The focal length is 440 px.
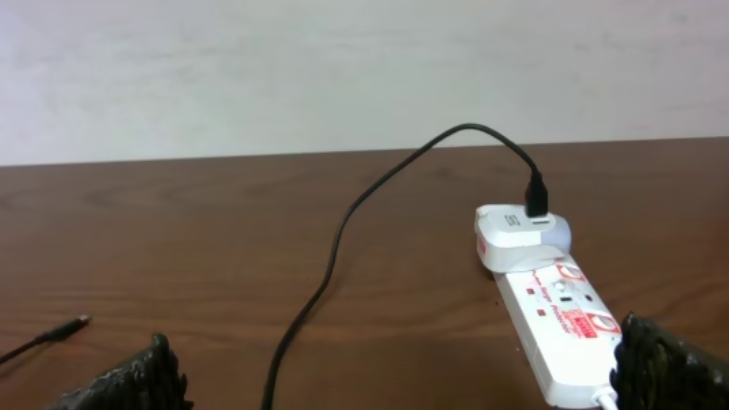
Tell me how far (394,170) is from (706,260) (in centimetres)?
32.7

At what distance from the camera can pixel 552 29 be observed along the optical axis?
545mm

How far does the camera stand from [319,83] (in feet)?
1.902

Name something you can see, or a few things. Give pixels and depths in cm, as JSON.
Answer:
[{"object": "strip", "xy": [562, 324], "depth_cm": 28.7}]

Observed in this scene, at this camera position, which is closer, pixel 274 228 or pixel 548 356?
pixel 548 356

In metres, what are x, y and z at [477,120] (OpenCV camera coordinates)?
(0.155, -0.115, 0.602)

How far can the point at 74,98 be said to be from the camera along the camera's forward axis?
591mm

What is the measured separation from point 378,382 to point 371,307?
7.2cm

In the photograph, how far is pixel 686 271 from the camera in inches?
14.40

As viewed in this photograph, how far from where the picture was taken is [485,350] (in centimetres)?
30.3

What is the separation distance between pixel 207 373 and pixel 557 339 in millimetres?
234

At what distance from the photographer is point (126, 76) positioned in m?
0.577

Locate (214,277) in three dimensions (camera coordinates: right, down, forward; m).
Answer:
(-0.132, 0.064, 0.396)

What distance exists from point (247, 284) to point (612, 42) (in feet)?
1.731

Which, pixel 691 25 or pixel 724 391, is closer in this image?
pixel 724 391

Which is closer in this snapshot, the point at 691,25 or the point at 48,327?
the point at 48,327

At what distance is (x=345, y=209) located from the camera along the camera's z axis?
48.7 cm

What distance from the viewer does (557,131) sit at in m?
0.609
